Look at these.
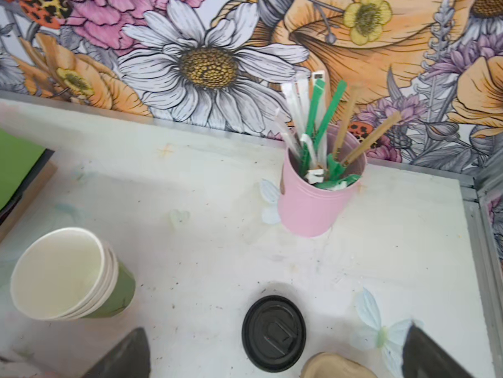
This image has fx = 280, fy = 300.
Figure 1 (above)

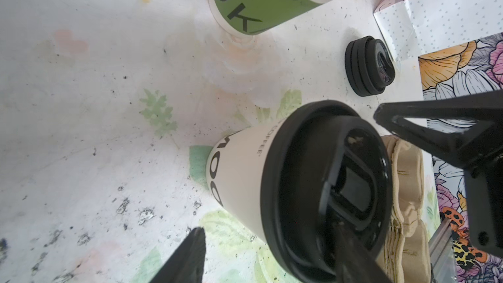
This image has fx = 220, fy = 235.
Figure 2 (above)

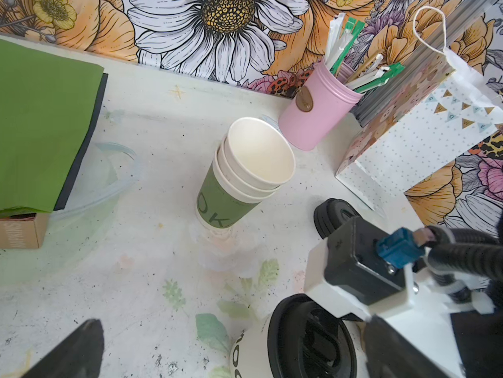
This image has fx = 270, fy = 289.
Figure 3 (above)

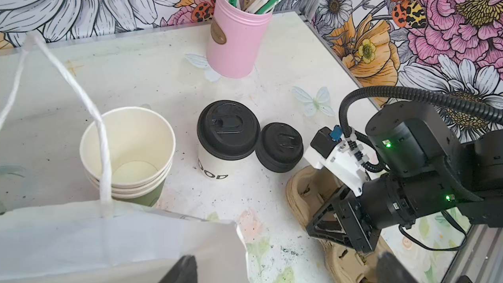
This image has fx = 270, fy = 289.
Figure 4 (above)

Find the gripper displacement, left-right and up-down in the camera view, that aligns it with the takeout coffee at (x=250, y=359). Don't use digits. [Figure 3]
two centimetres to the right and sixteen centimetres down

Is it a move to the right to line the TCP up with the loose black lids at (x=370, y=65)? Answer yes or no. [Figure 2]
yes

